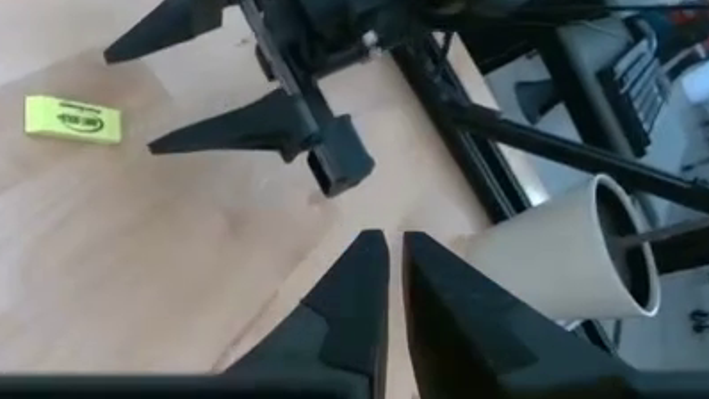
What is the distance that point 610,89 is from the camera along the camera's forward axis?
923 mm

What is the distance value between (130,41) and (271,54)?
0.074 m

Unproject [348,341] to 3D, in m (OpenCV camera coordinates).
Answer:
(-0.001, 0.016, 0.067)

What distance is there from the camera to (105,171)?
31.5 centimetres

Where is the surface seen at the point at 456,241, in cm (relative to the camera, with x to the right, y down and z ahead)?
(10.1, 4.0, 57.6)

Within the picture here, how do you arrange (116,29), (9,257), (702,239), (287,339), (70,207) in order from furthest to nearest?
(702,239) → (116,29) → (70,207) → (9,257) → (287,339)

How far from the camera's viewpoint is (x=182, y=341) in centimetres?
32.1

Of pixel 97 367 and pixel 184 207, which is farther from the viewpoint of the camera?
pixel 184 207

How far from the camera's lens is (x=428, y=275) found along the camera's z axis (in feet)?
0.286

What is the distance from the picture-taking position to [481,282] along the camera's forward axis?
0.084 metres

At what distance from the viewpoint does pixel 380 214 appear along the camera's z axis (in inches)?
19.48

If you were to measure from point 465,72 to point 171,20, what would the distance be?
1.542ft

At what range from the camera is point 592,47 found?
0.957 meters

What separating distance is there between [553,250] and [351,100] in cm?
22.1

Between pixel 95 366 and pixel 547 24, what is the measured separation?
810mm

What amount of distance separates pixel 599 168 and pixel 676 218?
87mm

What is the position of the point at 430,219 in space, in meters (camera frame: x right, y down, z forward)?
(0.071, 0.019, 0.551)

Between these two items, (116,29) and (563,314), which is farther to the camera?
(563,314)

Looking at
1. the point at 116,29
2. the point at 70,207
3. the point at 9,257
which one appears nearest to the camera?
the point at 9,257

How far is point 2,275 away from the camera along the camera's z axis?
0.262m

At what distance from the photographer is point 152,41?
0.992 ft

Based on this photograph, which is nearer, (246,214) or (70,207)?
(70,207)

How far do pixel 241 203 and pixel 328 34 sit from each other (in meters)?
0.147
